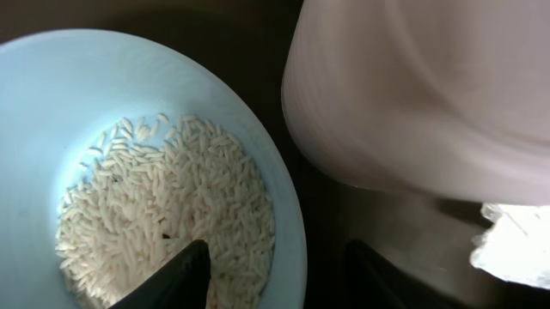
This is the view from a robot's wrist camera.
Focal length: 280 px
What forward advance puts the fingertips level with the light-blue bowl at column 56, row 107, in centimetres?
2.0 centimetres

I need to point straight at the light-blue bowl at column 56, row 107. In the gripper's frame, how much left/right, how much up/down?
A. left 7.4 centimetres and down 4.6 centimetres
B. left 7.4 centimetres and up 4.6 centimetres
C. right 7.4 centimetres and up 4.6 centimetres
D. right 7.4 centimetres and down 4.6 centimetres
B. left 7.4 centimetres and up 4.6 centimetres

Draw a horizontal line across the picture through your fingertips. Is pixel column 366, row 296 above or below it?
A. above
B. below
B. below

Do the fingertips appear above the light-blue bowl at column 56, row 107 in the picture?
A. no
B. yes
A. no

